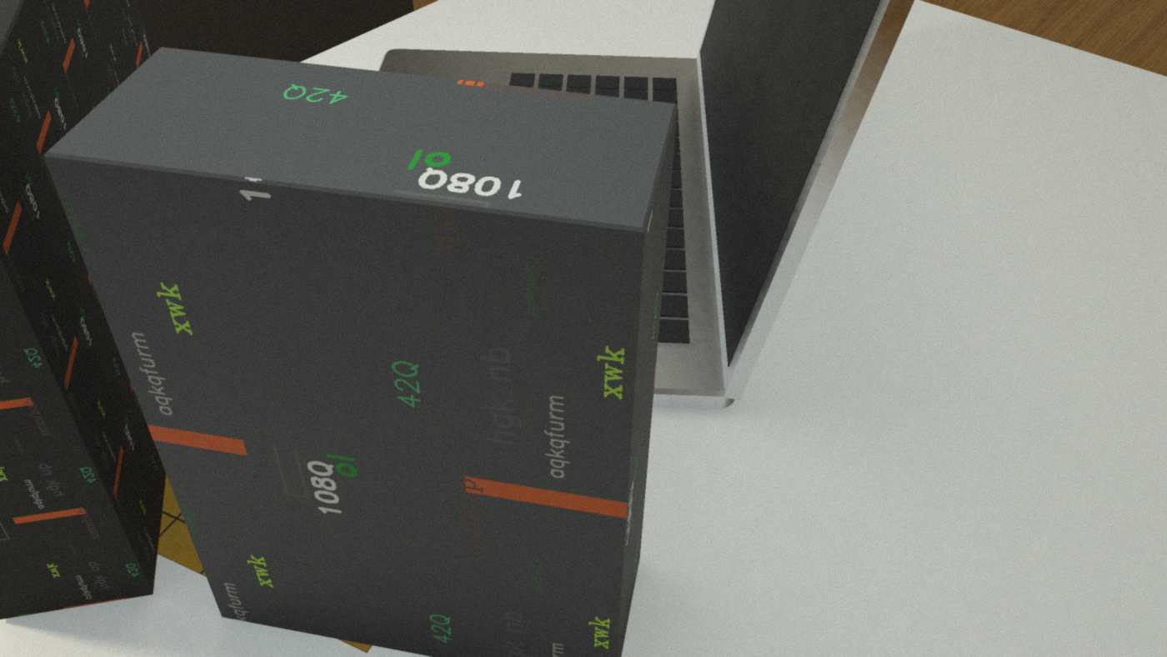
[INFO] closer to camera (the box located at <388, 339> vs the spot at pixel <144, 487>): the box located at <388, 339>
[INFO] estimated depth of the spot at pixel <596, 521>: 315mm
[INFO] the spot at pixel <683, 168> to the box located at <388, 339> dist: 368mm
